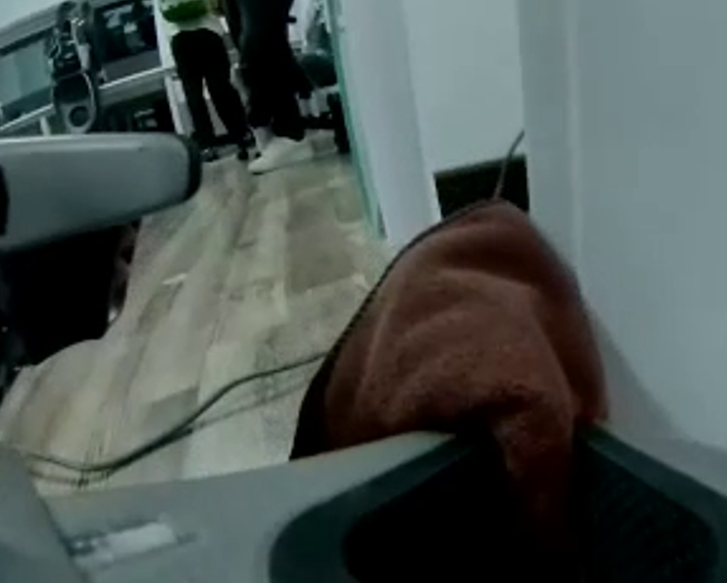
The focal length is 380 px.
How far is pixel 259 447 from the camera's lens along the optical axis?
0.334 metres

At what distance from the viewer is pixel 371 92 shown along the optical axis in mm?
493

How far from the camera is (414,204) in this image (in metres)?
0.556

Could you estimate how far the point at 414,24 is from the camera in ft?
1.421

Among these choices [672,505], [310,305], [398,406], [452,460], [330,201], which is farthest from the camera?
[330,201]

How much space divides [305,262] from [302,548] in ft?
1.977

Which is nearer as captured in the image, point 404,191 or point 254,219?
point 404,191

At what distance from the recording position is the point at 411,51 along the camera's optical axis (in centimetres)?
45.0

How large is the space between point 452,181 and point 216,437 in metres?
0.424

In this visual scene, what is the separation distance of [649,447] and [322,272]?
21.33 inches

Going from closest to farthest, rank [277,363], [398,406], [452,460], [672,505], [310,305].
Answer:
[672,505]
[452,460]
[398,406]
[277,363]
[310,305]

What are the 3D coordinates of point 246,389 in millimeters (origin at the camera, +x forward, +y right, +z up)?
(406, -116, -95)

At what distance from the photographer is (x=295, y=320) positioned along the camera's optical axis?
49.5 cm

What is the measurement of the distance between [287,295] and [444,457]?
0.493 meters

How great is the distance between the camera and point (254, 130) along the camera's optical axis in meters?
1.744

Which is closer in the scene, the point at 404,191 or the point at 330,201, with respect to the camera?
the point at 404,191

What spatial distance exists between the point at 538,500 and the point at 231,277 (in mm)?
640

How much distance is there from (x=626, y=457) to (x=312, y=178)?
1.242 m

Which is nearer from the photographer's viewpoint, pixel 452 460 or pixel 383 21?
pixel 452 460

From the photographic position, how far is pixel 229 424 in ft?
1.211

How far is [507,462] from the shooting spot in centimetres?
9.2

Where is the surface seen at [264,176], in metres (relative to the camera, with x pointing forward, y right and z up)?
(1.487, -0.383, 0.413)

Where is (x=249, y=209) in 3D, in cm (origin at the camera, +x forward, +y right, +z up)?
(107.0, -30.7, 20.8)
